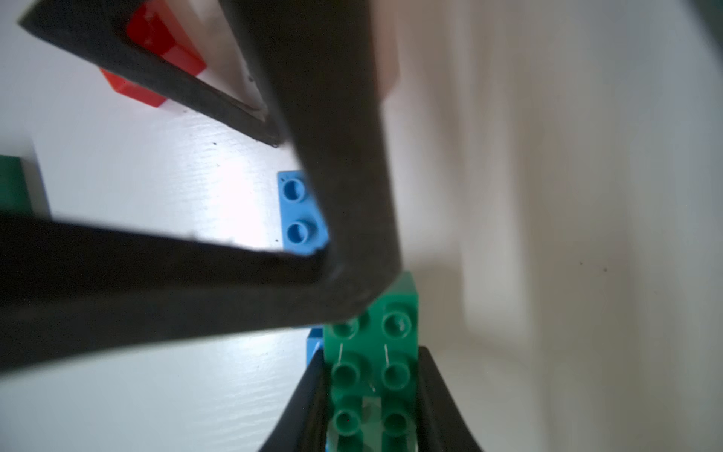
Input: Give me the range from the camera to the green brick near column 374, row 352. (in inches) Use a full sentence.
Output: The green brick near column 374, row 352 sits 3.1 in from the camera.
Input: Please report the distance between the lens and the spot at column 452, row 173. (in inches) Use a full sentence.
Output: The range from the camera to the spot at column 452, row 173 is 4.8 in.
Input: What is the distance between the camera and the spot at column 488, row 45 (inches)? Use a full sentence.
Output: Along the camera's viewing axis, the spot at column 488, row 45 is 4.6 in out.
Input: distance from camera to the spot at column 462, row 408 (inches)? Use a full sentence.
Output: The distance from the camera to the spot at column 462, row 408 comes out to 5.3 in.
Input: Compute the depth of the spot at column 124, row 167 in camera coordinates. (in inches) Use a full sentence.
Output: The camera is separated from the spot at column 124, row 167 by 4.7 in.
